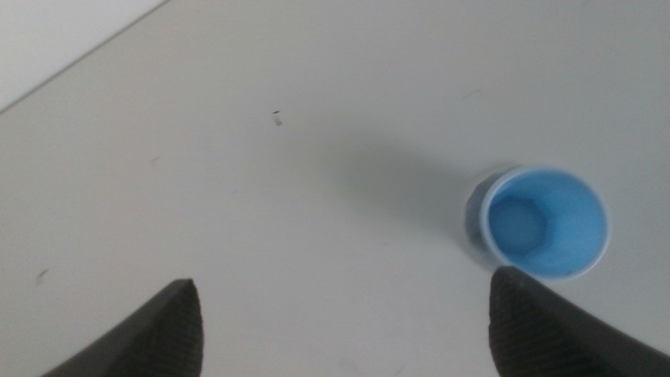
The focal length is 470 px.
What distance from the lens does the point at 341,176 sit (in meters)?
0.38

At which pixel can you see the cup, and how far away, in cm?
[545, 222], 35.6 cm

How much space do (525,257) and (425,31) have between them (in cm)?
19.6

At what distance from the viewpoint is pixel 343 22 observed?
0.40 metres

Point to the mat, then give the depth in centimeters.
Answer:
(314, 251), 37.8 centimeters

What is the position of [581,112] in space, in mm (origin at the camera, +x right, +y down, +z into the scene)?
(195, -60, 377)

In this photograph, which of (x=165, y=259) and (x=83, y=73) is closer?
(x=165, y=259)

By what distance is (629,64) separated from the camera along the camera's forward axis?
377mm

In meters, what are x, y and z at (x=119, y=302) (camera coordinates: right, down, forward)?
(-0.178, 0.094, 0.396)

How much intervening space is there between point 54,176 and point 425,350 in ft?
1.13

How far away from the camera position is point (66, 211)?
413mm

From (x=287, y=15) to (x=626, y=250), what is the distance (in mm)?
326

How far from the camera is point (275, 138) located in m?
0.39

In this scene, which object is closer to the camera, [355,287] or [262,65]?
[355,287]

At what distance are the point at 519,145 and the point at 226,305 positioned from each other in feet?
0.88

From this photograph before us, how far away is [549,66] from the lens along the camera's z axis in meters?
0.39

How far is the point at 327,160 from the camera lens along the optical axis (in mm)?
387

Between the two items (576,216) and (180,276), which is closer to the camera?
(576,216)

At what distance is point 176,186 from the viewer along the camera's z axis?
401 mm
